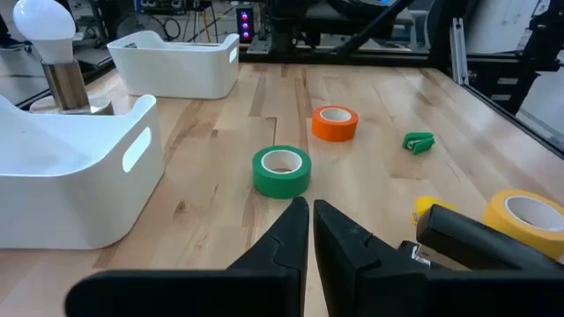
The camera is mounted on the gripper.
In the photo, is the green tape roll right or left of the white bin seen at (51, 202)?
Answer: right
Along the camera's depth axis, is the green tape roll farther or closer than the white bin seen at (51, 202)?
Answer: farther
